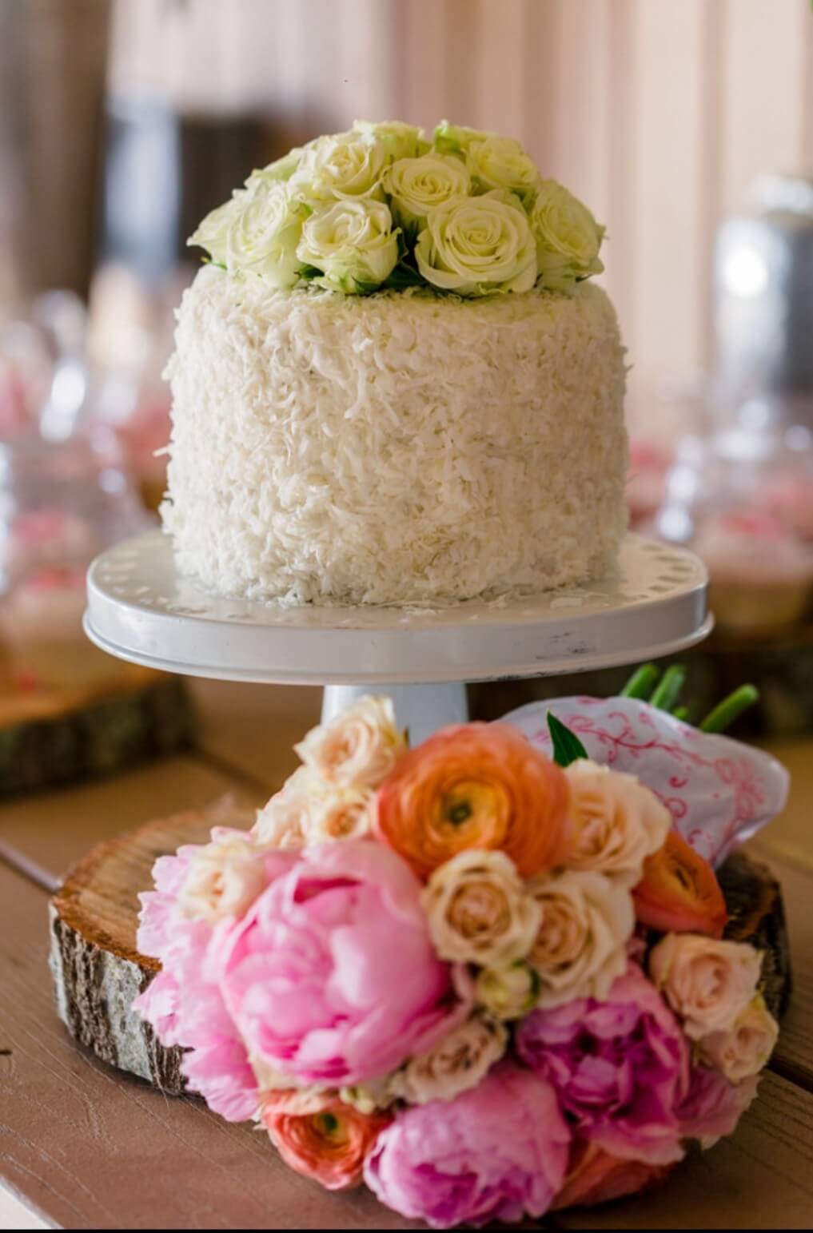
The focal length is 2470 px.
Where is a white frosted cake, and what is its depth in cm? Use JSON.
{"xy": [396, 380], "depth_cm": 104.8}
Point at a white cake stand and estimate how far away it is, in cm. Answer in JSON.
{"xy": [396, 635], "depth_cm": 103.1}
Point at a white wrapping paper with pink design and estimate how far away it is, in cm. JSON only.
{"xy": [671, 765], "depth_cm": 115.2}
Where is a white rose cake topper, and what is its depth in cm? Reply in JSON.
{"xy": [404, 217], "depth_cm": 106.9}
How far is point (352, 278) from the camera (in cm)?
106.0
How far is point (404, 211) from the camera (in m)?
1.066
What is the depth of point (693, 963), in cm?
95.0
